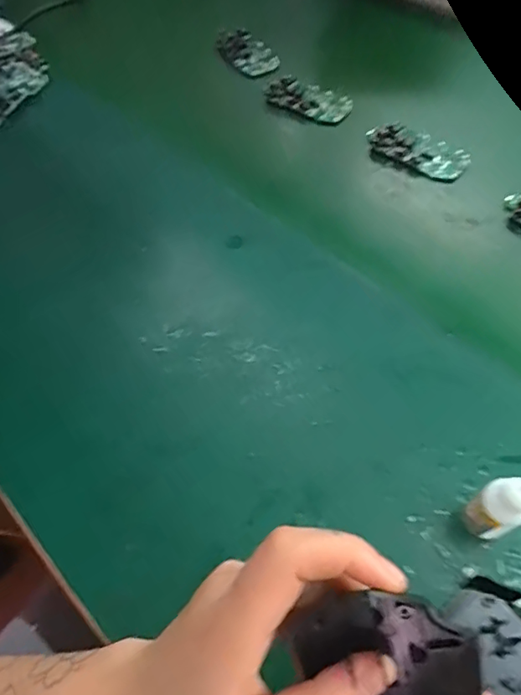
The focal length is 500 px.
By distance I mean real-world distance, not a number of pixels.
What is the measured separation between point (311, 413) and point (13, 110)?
18.81 inches

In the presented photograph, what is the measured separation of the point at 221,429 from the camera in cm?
34.1

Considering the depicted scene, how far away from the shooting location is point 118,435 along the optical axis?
35.2cm

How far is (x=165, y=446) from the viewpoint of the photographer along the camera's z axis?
340 mm

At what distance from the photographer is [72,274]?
2.533 ft

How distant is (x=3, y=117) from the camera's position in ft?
1.772

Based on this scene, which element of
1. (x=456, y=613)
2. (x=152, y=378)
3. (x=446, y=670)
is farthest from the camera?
(x=152, y=378)

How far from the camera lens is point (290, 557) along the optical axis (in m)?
0.169

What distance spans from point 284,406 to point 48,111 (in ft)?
1.546

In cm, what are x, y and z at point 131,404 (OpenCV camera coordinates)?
(-9.4, 4.1, 36.1)

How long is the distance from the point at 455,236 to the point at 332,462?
22.8 centimetres

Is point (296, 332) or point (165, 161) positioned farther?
point (165, 161)

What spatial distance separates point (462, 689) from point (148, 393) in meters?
0.253

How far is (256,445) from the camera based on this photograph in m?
0.337

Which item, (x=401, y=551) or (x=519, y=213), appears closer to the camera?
(x=401, y=551)

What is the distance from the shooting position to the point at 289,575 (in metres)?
0.169

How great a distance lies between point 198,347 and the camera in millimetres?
378

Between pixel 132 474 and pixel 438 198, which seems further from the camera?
pixel 438 198

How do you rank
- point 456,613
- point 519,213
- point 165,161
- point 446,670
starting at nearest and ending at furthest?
point 446,670 → point 456,613 → point 519,213 → point 165,161

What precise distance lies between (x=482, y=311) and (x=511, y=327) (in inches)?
0.92

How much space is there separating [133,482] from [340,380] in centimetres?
15.8

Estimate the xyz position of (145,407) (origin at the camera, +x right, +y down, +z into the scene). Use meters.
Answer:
(-0.082, 0.043, 0.355)

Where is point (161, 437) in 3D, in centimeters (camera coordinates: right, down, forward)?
(-6.8, 6.2, 34.3)
